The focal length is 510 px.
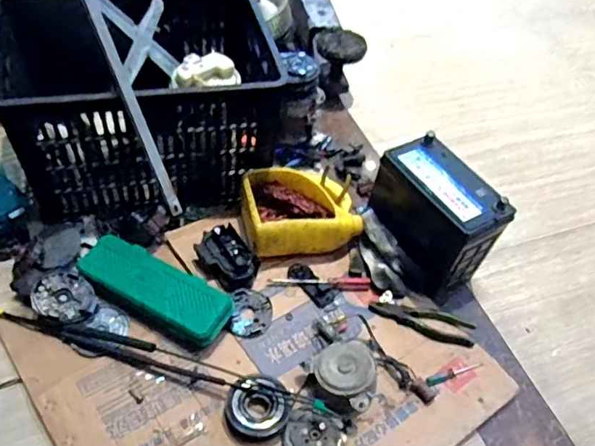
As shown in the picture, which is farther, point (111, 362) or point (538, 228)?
point (538, 228)

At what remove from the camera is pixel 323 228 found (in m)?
0.98

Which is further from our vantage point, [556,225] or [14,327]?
[556,225]

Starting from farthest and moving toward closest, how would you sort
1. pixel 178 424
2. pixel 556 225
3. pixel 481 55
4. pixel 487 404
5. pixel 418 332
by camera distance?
pixel 481 55
pixel 556 225
pixel 418 332
pixel 487 404
pixel 178 424

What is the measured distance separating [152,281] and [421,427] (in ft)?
1.72

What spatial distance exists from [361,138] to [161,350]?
74.2 centimetres

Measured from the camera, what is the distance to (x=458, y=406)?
84.5 cm

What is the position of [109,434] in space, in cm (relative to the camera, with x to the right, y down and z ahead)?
(-29.2, 33.0, 74.4)

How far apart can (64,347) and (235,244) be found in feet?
1.15

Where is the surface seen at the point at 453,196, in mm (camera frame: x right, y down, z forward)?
(274, -40, 923)

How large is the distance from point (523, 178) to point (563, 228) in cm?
16.9

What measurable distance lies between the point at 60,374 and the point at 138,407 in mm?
148

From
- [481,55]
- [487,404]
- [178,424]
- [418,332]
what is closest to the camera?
[178,424]

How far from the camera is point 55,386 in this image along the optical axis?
0.78 metres

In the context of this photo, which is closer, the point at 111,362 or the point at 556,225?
the point at 111,362

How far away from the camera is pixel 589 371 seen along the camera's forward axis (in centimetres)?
97.7

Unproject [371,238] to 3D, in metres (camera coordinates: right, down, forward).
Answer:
(0.146, 0.035, 1.018)

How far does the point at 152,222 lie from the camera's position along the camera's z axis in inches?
39.25

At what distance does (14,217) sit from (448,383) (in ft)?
2.84

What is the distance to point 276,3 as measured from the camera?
4.882ft

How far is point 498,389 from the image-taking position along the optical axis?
2.843ft

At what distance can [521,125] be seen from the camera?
1.46 m

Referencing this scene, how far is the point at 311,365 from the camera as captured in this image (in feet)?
2.69
